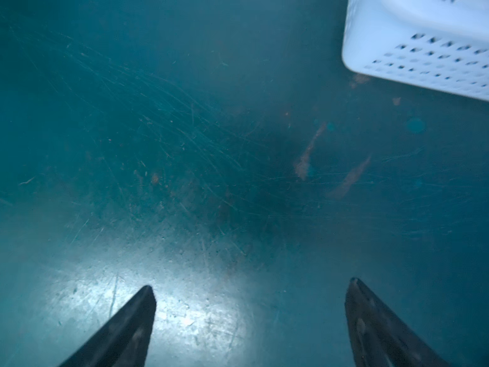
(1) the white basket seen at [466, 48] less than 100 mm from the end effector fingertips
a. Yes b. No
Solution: b
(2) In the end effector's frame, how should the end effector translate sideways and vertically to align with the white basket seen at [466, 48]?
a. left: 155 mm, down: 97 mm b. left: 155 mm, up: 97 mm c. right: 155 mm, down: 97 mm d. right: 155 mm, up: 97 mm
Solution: d
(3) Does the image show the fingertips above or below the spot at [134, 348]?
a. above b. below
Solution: a
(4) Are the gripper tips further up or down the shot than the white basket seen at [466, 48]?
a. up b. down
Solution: b
